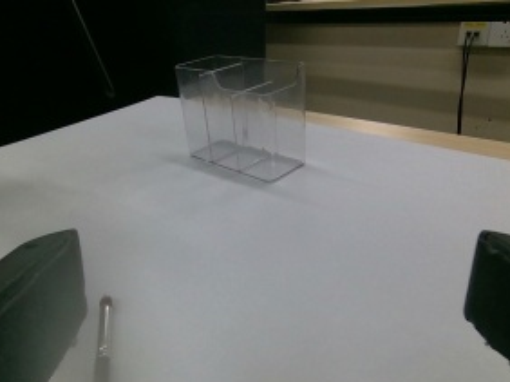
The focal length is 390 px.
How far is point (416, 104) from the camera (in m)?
1.409
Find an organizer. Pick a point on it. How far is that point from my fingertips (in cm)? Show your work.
Where the fingertips would meet: pixel (268, 246), depth: about 11.2 cm
Organizer: pixel (245, 118), depth: about 36.0 cm
Ahead = object depth - fingertip depth = 36.0 - 11.2 = 24.8 cm
Right of the fingertips: about -0.2 cm
Down from the fingertips: about -9.9 cm
Total distance = sqrt(ahead^2 + right^2 + down^2) = sqrt(24.8^2 + (-0.2)^2 + (-9.9)^2) = 26.7 cm
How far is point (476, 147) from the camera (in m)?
0.449
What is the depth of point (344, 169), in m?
0.388
